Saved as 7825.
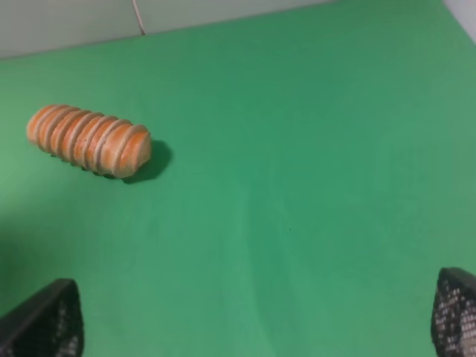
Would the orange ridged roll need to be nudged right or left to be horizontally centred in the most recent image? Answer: right
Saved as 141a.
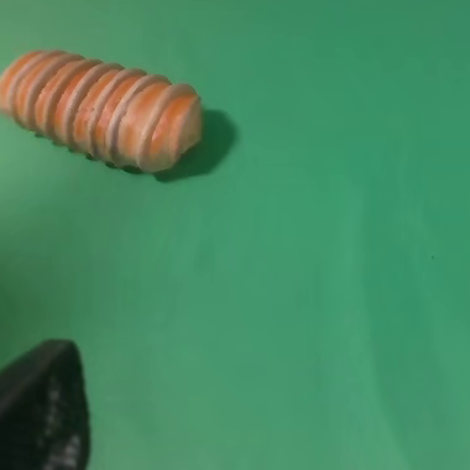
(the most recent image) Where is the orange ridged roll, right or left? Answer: left
